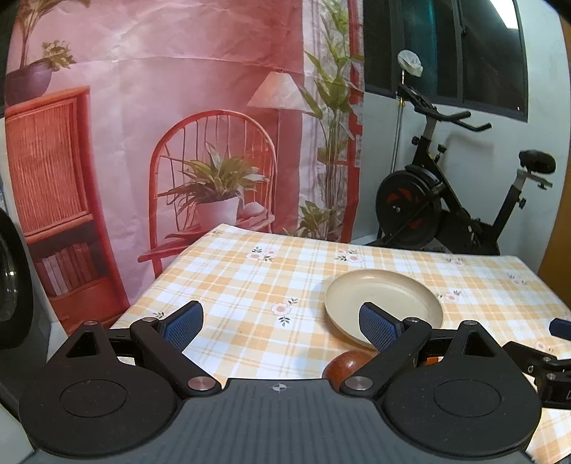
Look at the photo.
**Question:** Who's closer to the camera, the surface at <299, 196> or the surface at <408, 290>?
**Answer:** Going with the surface at <408, 290>.

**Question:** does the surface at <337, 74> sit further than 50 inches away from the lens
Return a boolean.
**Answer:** false

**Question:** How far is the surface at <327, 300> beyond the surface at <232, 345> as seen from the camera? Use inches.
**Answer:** 2.1 inches behind.

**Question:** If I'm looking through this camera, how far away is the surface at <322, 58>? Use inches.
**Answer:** It's roughly 30.8 inches from the lens.

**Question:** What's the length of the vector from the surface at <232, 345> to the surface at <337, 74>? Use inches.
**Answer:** Somewhere around 38.3 inches.

